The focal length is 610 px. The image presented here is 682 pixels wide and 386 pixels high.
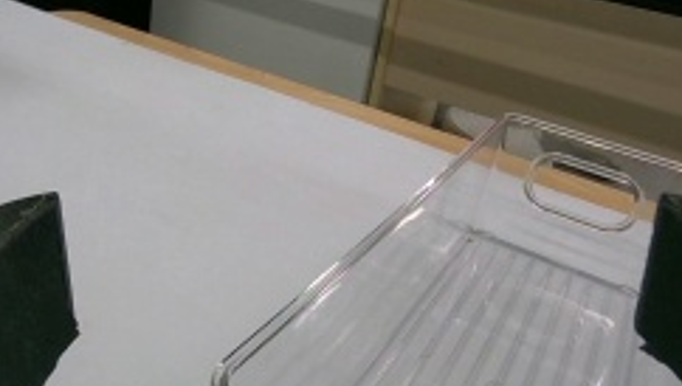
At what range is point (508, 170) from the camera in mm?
339

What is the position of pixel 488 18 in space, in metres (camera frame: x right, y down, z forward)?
(0.342, -0.408, 1.443)

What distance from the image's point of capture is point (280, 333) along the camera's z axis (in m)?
0.148

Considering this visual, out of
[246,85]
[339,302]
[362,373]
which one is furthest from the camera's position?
[246,85]

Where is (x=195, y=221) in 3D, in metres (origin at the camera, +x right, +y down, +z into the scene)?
(-0.077, 0.015, 0.319)

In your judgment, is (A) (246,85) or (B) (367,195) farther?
(A) (246,85)

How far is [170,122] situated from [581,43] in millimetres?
1175

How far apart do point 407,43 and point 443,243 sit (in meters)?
1.330

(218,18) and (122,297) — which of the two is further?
(218,18)

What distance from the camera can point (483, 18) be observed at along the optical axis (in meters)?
1.450

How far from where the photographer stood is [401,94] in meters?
1.630

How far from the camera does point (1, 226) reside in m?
0.075

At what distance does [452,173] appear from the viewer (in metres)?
0.249

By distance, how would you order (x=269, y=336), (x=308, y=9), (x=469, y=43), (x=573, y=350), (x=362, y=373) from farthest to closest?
(x=308, y=9) > (x=469, y=43) > (x=573, y=350) > (x=362, y=373) > (x=269, y=336)

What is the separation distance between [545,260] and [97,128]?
29.0 centimetres

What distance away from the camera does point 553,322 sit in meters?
0.294

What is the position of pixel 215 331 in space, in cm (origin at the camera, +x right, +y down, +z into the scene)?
(-5.1, 5.6, 24.8)

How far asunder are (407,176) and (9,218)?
1.153ft

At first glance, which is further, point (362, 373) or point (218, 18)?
point (218, 18)

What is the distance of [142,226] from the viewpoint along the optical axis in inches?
11.99

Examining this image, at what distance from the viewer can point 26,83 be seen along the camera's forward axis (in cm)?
44.5

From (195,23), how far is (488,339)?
1706 millimetres

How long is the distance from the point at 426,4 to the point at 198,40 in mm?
713
